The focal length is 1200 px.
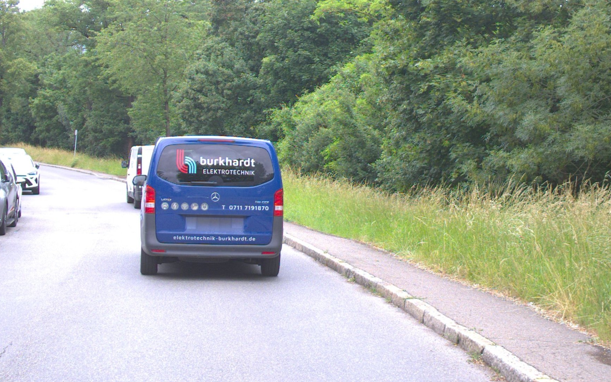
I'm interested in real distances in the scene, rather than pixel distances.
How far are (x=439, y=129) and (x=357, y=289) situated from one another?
13326 millimetres

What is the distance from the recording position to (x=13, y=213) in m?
23.5

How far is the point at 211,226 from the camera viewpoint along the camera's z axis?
1480 centimetres

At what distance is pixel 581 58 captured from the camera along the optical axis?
22245 millimetres

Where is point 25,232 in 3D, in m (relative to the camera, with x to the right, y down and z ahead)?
(-5.89, 0.86, 25.25)

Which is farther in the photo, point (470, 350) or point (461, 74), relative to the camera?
point (461, 74)

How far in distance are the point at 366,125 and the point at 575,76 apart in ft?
41.4

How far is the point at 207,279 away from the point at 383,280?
2.49 m

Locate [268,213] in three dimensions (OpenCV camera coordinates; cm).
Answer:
(-46, 27, 1489)

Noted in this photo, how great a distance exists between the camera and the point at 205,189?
14786 mm

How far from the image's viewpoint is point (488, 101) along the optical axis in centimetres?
2633

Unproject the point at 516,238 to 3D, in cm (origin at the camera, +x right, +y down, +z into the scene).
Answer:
(257, 57, 1466)

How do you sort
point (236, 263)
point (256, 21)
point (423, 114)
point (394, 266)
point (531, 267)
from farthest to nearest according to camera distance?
point (256, 21)
point (423, 114)
point (394, 266)
point (236, 263)
point (531, 267)

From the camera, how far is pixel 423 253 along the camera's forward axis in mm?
19467

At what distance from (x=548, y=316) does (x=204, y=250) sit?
454 centimetres

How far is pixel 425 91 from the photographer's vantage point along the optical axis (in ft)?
91.4

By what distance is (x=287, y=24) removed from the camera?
58.8 metres

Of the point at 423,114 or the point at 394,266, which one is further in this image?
the point at 423,114

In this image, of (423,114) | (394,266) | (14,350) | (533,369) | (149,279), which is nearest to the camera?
(533,369)

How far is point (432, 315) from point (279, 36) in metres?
48.8

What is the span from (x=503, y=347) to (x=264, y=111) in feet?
174

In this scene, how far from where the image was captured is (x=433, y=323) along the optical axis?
450 inches

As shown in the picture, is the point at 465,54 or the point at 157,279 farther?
the point at 465,54
